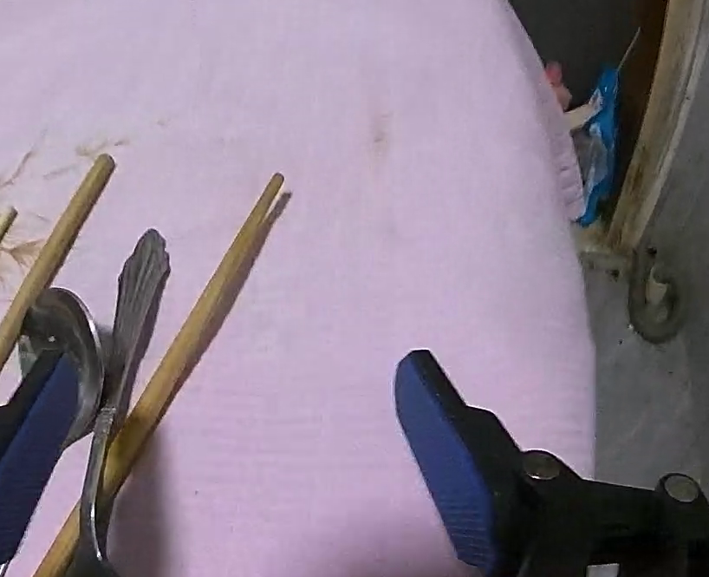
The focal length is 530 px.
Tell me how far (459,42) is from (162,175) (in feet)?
0.543

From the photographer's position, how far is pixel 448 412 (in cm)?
9.3

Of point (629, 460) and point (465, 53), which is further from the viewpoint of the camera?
point (629, 460)

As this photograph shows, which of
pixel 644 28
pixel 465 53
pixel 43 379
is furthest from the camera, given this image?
pixel 644 28

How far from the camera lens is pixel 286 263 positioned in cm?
17.7

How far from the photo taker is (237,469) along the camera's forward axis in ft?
0.446

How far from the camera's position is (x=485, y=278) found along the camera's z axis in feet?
0.550

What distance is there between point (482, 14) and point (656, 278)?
883 millimetres

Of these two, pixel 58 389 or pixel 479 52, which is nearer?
pixel 58 389

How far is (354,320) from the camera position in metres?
0.162

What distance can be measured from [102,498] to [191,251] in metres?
0.094

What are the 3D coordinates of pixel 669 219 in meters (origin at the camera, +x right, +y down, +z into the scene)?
(0.636, -0.108, 0.920)

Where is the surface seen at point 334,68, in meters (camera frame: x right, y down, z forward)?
(-0.007, -0.106, 0.244)

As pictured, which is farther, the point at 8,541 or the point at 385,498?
the point at 385,498

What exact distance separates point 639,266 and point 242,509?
106.5 cm

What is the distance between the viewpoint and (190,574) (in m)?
0.118

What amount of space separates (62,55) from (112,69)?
0.056 m

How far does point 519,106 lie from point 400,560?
18.9cm

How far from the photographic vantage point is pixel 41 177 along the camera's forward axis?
0.706 feet

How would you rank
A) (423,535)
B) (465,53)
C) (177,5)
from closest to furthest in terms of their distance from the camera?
(423,535), (465,53), (177,5)

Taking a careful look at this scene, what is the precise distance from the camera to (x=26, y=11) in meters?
0.338

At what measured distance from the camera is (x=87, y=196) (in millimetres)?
205

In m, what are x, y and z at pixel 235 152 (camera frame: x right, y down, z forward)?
(-0.049, -0.057, 0.214)
